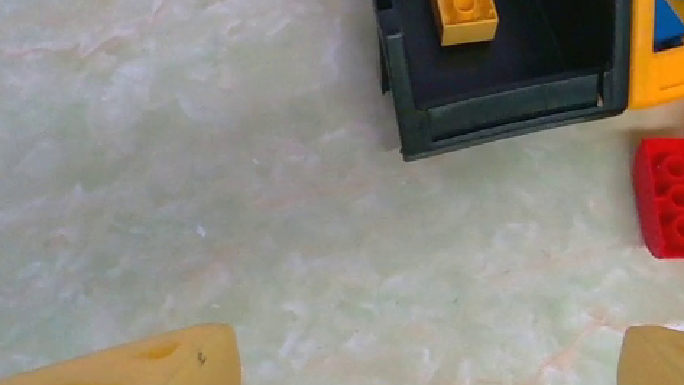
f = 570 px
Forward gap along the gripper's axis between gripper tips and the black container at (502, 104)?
approximately 187mm

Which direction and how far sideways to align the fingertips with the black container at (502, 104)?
right by 35mm

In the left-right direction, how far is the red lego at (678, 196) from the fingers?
right by 128mm

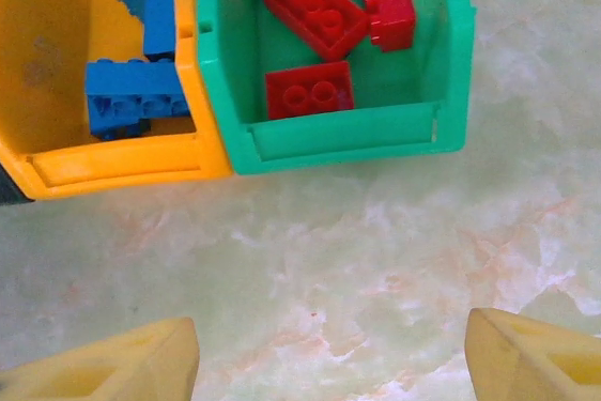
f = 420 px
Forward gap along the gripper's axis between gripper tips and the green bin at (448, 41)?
approximately 120mm

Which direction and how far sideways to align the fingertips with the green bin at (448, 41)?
right by 53mm

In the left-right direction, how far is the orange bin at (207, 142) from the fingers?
left by 60mm

